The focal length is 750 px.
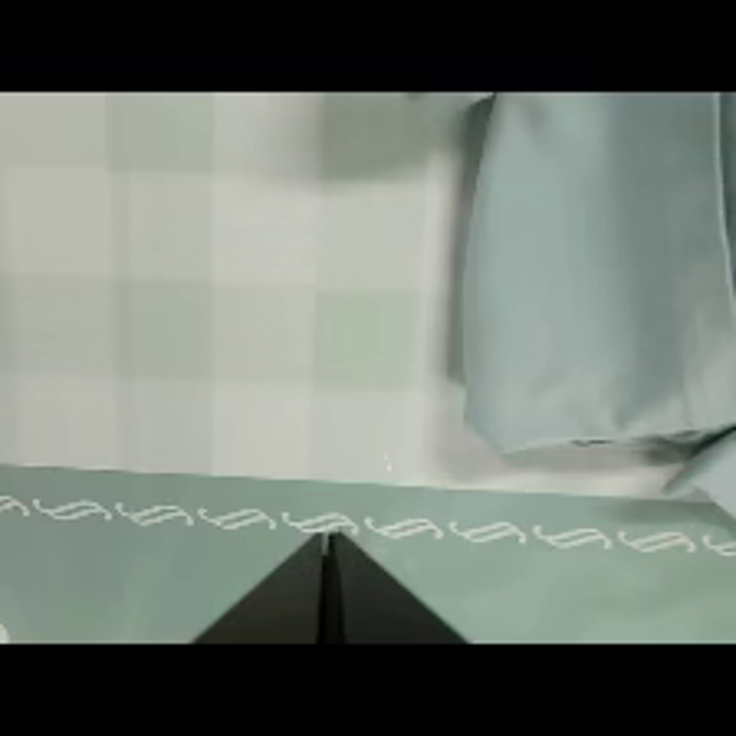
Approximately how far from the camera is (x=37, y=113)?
285 mm

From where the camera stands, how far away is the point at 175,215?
0.970ft

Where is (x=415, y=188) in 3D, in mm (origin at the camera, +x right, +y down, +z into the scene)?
(37, -85, 290)

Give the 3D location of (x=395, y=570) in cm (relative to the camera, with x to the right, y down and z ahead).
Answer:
(3.4, 7.2, 33.8)

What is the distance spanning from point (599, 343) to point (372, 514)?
0.118 metres

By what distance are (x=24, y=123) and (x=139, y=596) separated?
0.203 m

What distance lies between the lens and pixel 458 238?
0.968ft

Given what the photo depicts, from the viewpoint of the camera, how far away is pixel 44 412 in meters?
0.320

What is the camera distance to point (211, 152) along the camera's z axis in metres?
0.289

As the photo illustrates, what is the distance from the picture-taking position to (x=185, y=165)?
0.290 m

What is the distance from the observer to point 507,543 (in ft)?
1.087

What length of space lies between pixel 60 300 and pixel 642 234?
9.11 inches

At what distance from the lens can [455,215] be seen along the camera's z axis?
0.959 feet

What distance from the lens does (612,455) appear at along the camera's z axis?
321 mm

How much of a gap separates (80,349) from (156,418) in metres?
0.042

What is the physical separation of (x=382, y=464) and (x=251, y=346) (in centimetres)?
7.6

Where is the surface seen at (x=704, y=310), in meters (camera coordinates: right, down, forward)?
(0.149, -0.038, 0.293)

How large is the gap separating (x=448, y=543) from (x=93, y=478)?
6.22 inches
